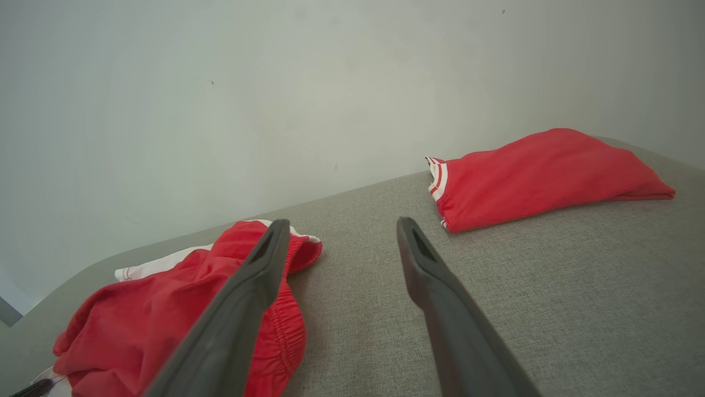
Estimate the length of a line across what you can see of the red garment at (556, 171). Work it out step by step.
Real size ~ 21.2 cm
Edge pixels: (431, 192), (638, 159)
Apparent size = sqrt((638 - 431)**2 + (192 - 159)**2) = 210 px
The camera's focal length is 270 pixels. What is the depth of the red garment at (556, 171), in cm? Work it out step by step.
Distance from the camera = focal length * real size / apparent size = 270 * 21.2 / 210 = 27.3 cm
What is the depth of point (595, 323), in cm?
16.4
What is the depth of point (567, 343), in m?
0.16
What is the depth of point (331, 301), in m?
0.24
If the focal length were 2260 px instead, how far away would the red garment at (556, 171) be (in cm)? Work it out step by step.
Distance from the camera = focal length * real size / apparent size = 2260 * 21.2 / 210 = 228.2 cm
